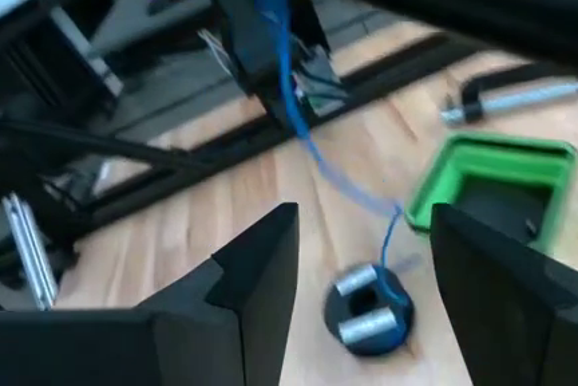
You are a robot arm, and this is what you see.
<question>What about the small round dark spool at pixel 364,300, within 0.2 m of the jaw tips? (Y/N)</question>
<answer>N.</answer>
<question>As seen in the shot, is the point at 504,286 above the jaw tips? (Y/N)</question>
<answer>N.</answer>
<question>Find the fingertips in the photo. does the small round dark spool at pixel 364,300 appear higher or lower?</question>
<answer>Lower.</answer>
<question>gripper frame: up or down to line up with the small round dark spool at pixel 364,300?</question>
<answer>Down.</answer>
